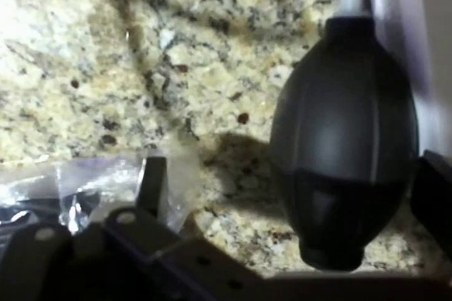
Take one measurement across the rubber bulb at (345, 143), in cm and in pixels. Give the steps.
True size ≈ 4.9 cm
Opposite edges: (270, 143), (417, 143)
Size in pixels = 417 - 270 = 147 px
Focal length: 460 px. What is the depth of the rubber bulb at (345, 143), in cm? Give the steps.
Distance = focal length × true size / size in pixels = 460 × 4.9 / 147 = 15.3 cm
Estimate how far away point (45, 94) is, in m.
0.199
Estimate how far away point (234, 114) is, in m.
0.203
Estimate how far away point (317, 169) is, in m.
0.150
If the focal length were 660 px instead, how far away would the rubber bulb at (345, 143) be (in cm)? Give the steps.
Distance = focal length × true size / size in pixels = 660 × 4.9 / 147 = 22.0 cm
